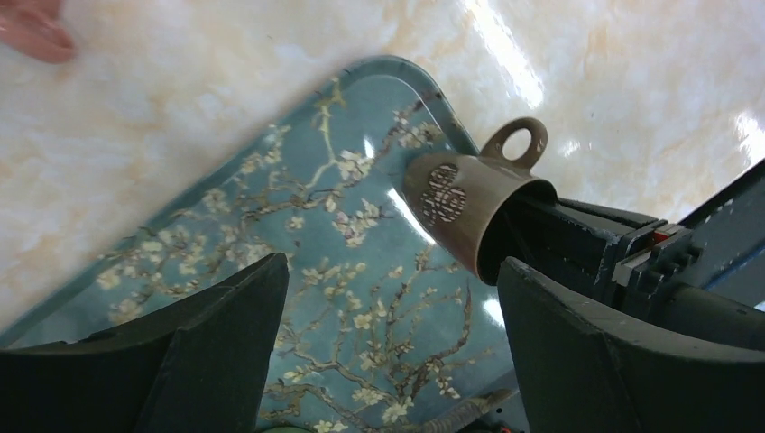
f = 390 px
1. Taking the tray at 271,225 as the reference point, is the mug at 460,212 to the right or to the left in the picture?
right
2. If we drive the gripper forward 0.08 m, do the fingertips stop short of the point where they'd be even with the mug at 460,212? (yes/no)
No
